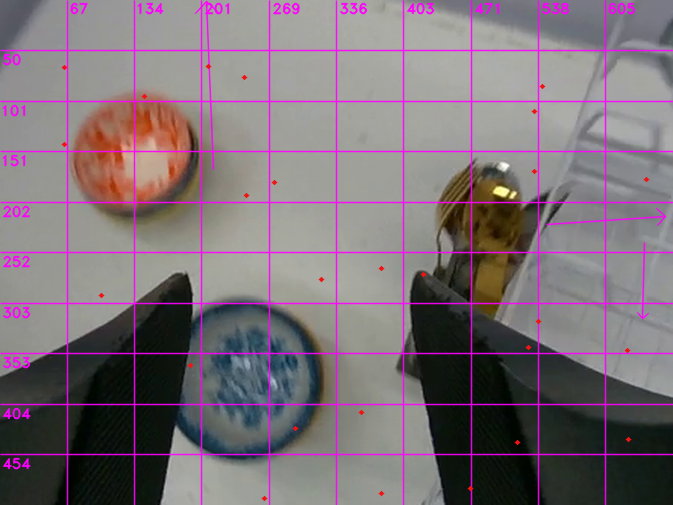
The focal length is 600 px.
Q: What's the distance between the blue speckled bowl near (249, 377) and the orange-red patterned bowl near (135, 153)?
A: About 25.0 cm.
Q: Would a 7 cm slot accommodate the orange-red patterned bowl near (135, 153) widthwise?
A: No.
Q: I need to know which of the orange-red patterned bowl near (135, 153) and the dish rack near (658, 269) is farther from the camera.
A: The orange-red patterned bowl.
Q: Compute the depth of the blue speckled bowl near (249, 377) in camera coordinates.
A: About 48.9 cm.
